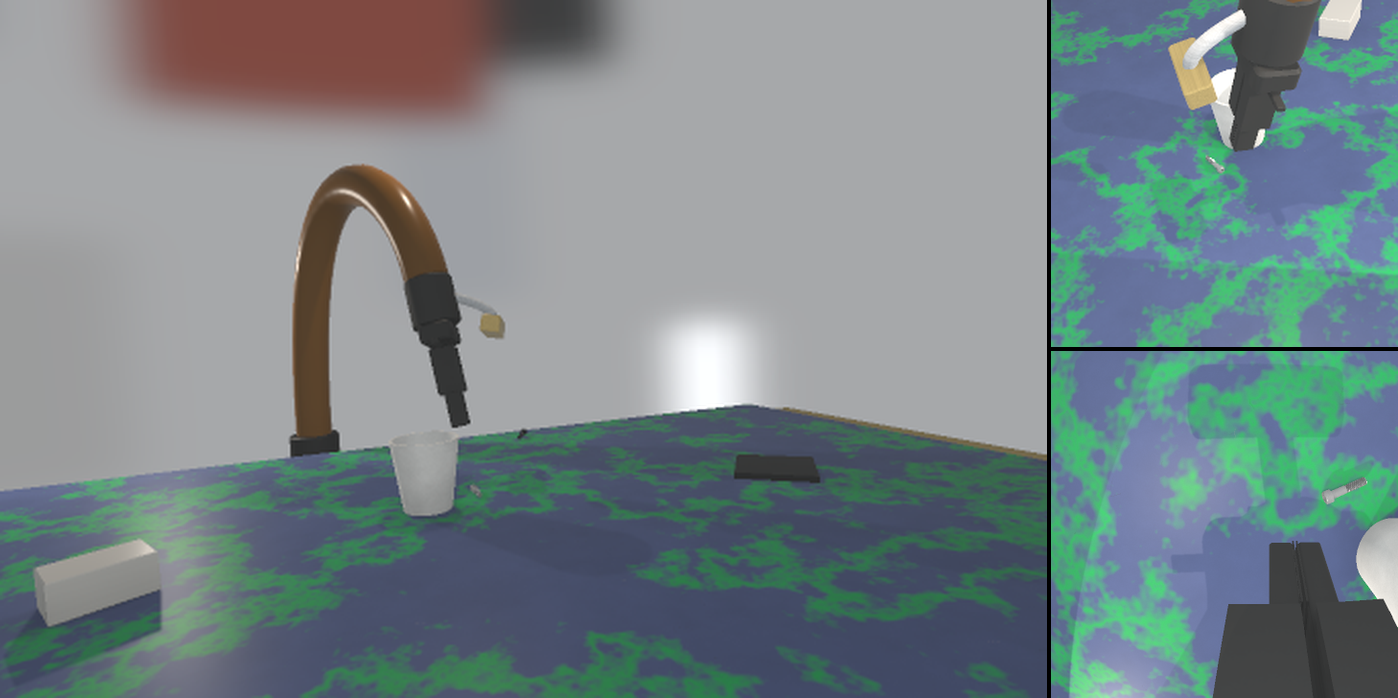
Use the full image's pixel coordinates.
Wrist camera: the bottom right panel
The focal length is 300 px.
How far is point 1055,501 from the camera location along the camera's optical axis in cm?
19.5

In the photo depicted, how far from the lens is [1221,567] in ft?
0.683

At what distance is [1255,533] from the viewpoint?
0.669ft

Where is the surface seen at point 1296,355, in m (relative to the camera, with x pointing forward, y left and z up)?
(0.178, -0.046, 0.117)

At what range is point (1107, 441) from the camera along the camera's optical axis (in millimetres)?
188

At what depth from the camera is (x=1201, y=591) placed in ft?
0.694

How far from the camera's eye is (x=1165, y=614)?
21.5cm

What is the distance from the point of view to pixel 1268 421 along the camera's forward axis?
0.188 meters

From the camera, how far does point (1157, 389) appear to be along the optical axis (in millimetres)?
181

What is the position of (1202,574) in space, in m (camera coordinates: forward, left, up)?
(0.209, 0.016, -0.035)

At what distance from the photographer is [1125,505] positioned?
0.197 meters

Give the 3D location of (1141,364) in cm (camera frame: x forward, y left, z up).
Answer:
(17.7, 6.0, 10.6)
